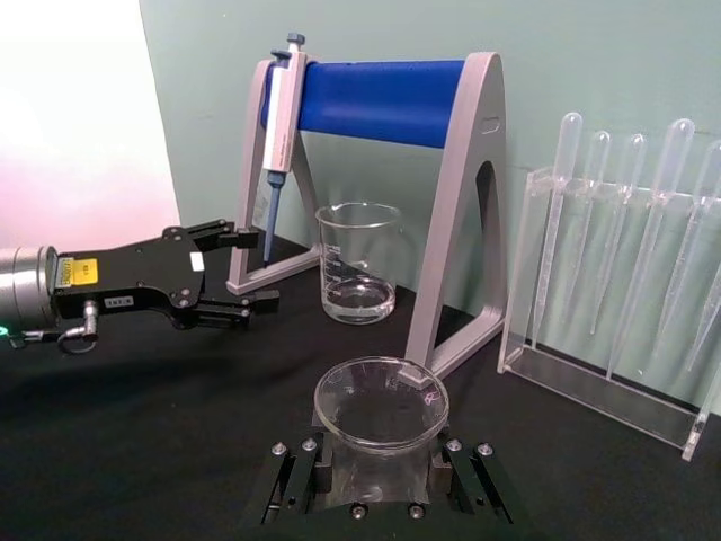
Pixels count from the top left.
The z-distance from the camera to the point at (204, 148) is 0.864 metres.
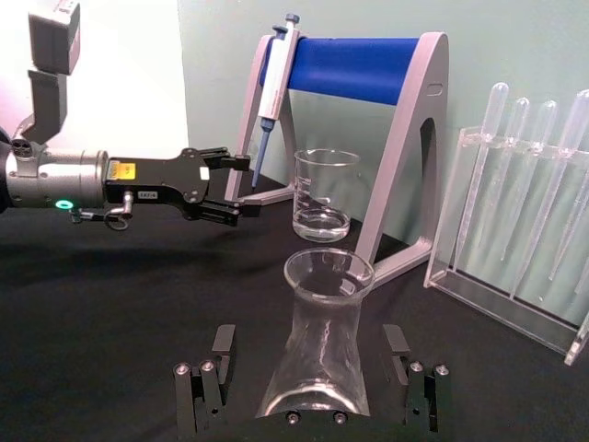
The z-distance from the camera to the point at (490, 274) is 0.444 metres.
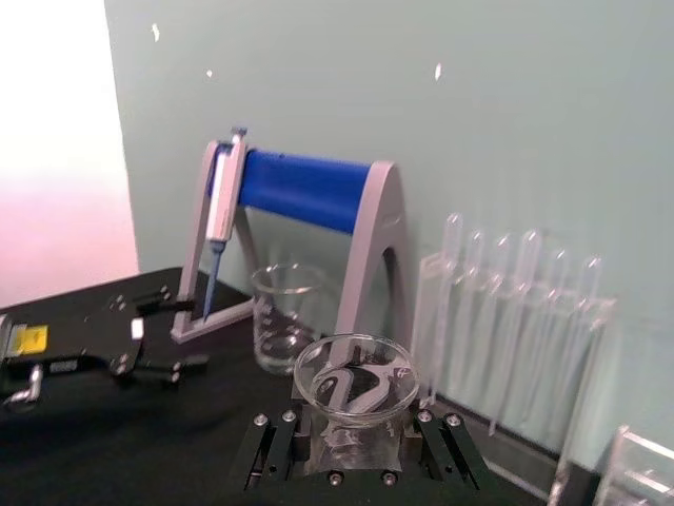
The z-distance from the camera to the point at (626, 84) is 0.314 metres.
